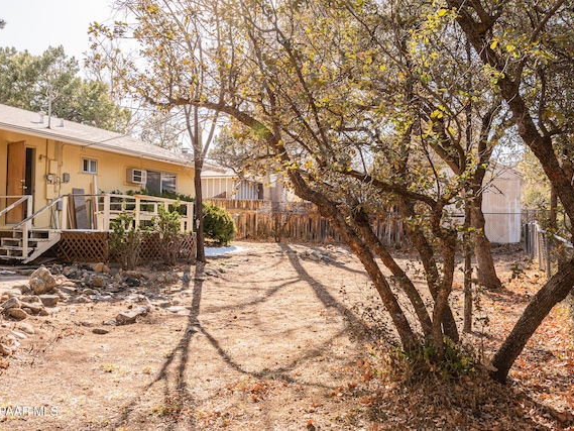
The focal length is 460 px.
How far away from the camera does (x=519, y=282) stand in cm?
1093

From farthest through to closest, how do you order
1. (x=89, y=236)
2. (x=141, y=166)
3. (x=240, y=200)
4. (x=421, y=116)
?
(x=240, y=200), (x=141, y=166), (x=89, y=236), (x=421, y=116)

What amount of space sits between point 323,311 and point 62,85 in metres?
30.4

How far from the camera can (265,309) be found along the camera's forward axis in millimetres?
7980

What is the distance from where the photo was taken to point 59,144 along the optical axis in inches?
500

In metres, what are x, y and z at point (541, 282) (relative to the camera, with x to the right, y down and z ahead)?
(5.59, 1.46, 10.31)

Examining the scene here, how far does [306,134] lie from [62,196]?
8.84 metres

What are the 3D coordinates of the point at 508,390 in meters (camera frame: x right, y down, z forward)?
(2.03, 1.59, 4.28)

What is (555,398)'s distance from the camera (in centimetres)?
428

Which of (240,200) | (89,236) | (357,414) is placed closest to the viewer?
(357,414)

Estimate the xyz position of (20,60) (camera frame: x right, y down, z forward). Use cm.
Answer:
(-1791, -1045, 3100)

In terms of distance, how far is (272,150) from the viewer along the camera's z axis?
5.01 meters

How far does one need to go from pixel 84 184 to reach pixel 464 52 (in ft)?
36.6

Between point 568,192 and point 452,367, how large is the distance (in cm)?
183

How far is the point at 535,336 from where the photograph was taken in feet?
21.0

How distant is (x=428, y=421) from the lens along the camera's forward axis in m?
3.67

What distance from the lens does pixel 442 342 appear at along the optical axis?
418 cm

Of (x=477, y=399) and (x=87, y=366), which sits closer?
(x=477, y=399)

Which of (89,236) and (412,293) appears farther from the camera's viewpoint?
(89,236)

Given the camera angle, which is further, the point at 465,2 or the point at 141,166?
the point at 141,166

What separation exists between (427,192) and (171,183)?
1505 centimetres

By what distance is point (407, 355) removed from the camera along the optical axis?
4392 millimetres

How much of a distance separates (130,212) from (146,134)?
6371mm
